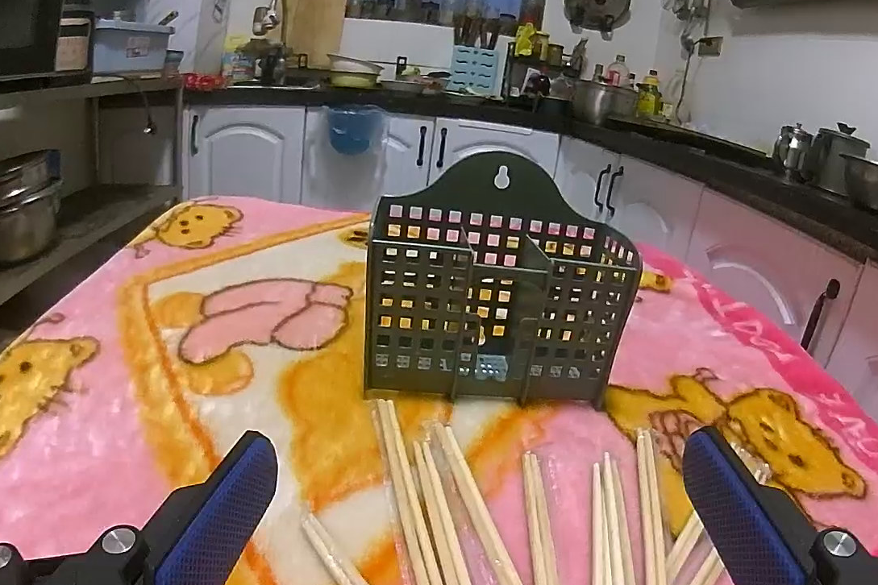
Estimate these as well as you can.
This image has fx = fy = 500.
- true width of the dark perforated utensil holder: 18 centimetres
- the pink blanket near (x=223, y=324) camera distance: 38 centimetres
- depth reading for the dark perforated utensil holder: 33 centimetres
